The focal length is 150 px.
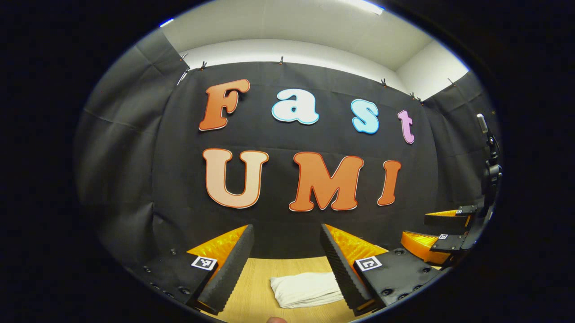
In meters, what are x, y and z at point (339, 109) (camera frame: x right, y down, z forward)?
(0.250, -0.301, 0.604)

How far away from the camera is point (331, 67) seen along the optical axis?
1.979 feet

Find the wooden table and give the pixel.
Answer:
(256,287)

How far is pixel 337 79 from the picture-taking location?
601mm

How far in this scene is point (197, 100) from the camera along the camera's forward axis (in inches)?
23.40

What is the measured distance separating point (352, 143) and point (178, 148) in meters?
0.85

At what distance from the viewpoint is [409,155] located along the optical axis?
24.48 inches

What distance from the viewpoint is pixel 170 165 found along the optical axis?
0.55m

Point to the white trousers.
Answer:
(305,289)

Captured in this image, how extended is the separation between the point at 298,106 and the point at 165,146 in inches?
28.53

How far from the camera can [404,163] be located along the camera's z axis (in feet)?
2.03

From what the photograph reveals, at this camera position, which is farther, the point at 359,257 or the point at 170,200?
the point at 170,200

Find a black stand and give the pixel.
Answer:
[489,170]

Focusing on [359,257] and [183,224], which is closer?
[359,257]

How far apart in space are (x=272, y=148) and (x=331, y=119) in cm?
31.7

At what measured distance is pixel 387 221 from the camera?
61.5 cm

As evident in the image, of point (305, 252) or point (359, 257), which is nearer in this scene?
point (359, 257)

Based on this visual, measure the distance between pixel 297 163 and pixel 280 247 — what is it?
0.48 metres

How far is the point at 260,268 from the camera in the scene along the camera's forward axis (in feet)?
1.77

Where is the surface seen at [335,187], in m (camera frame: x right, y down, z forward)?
(0.217, 0.114, 0.616)
